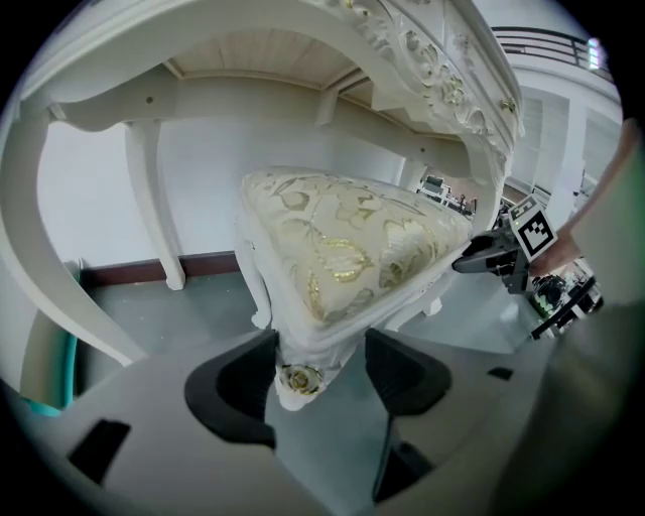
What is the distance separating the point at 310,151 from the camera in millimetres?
466

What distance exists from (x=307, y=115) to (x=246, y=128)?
19.5 cm

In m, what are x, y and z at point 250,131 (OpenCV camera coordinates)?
(-0.213, -0.375, 0.352)

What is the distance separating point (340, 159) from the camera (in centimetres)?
52.3

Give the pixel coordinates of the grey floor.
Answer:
(201,301)

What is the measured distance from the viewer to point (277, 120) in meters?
0.360

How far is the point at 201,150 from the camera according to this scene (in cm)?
32.2

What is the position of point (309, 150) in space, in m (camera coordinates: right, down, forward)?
(-0.041, -0.368, 0.462)

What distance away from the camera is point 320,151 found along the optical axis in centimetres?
47.8

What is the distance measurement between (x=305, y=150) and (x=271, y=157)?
0.390 ft

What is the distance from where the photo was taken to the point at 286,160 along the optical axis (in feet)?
1.498

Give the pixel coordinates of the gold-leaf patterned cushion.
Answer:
[354,252]

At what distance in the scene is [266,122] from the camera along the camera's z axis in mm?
352

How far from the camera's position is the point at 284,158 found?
0.450 meters

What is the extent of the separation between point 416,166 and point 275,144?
537 millimetres

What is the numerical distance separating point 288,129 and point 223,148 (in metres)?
0.210
